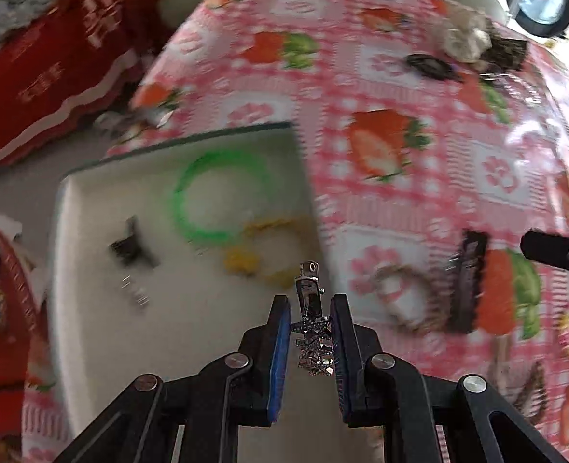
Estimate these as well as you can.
depth of pixel (154, 203): 0.227 metres
pixel (254, 261) range from camera: 0.203 metres
pixel (480, 137) / pixel (146, 139) distance: 0.344 metres
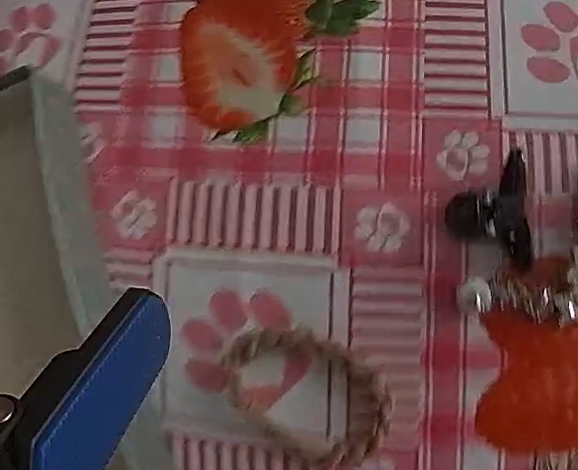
depth of pixel (333, 57): 0.205 metres
pixel (370, 109) range from camera: 0.201 metres
pixel (370, 109) / pixel (279, 365) distance: 0.101 metres
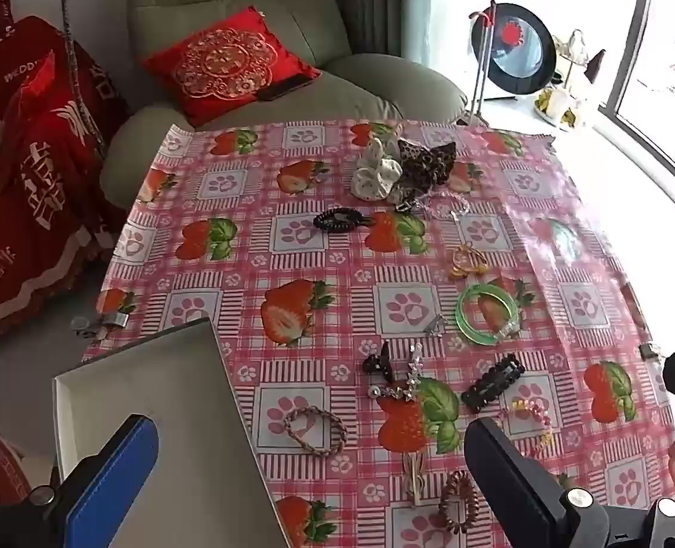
depth of pixel (593, 446): 0.298 metres
pixel (8, 249) range from camera: 0.767 metres
pixel (8, 249) / pixel (118, 107) distance: 0.812 metres
